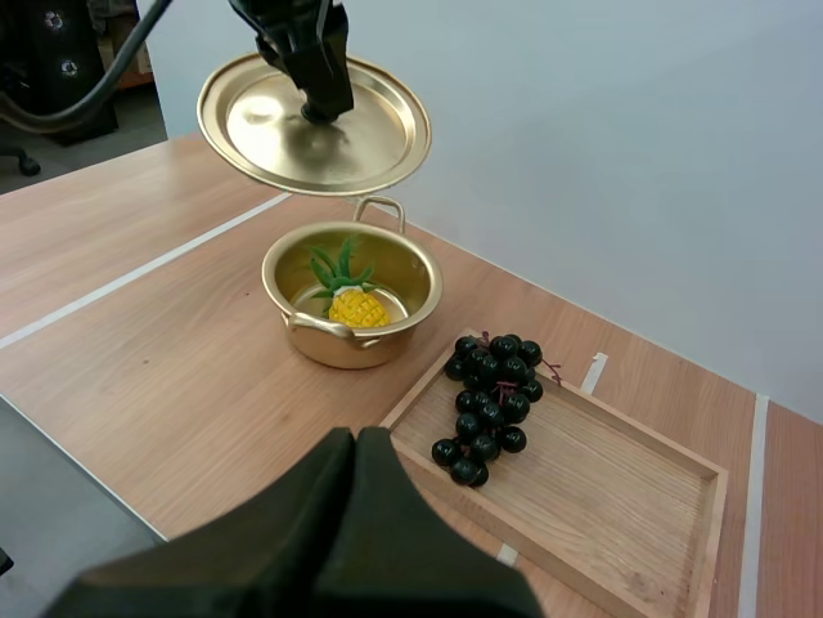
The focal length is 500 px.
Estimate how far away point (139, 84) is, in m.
2.25
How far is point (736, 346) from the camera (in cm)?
51.8
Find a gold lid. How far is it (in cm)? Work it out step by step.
Pixel: (355, 155)
Endpoints: (200, 121), (430, 130)
Size in pixels = √((430 − 200)² + (130 − 121)²) = 230 px
Real size ≈ 17.3 cm
Distance from the camera = focal length × real size / size in pixels = 500 × 17.3 / 230 = 37.6 cm
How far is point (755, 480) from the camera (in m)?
0.45
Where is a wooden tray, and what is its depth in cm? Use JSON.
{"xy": [605, 502], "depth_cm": 40.0}
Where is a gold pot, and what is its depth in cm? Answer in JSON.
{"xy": [406, 277], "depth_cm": 52.3}
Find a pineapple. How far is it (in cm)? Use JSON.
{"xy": [352, 308], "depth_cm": 45.2}
